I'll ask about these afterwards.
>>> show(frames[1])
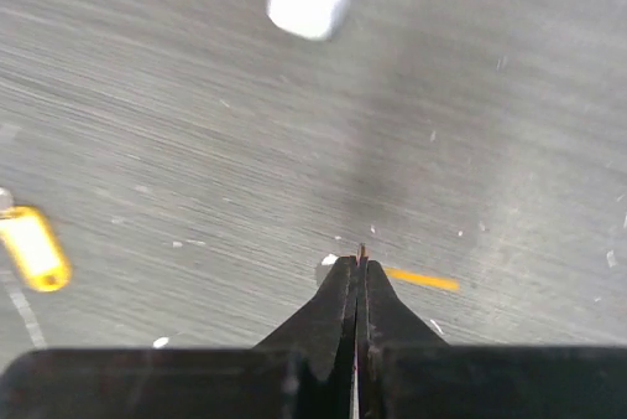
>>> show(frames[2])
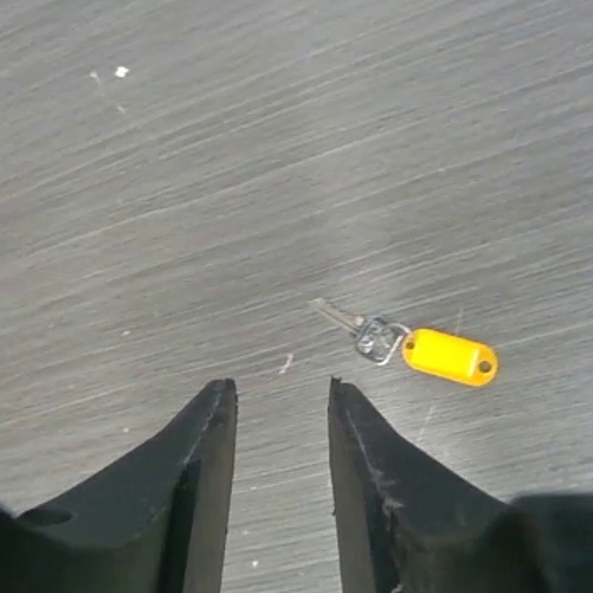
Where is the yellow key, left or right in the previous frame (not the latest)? Left.
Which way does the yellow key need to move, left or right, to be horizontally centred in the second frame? Left.
